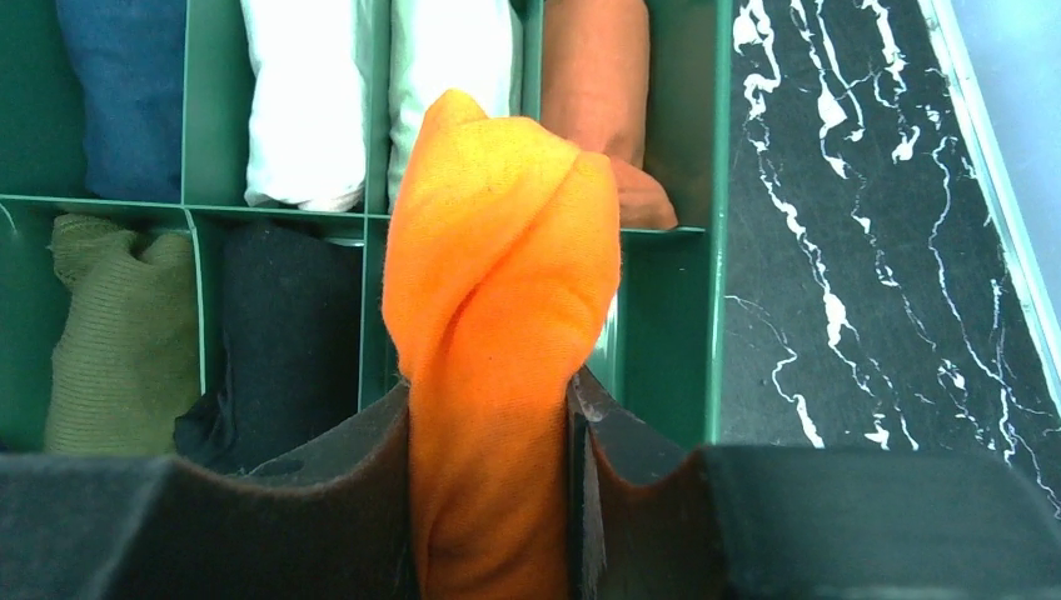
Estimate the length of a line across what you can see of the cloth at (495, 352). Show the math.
Physical size ≈ 3.9 cm
Edges: (392, 336), (578, 366)
Size in the image = √((578 - 392)² + (366 - 336)²) = 188 px
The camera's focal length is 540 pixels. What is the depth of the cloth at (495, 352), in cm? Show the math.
Depth = focal length · physical size / size in the image = 540 · 3.9 / 188 = 11.2 cm
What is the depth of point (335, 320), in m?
0.204
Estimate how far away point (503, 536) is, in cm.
10.5
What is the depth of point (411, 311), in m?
0.109
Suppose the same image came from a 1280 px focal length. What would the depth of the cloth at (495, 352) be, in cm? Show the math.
Depth = focal length · physical size / size in the image = 1280 · 3.9 / 188 = 26.6 cm
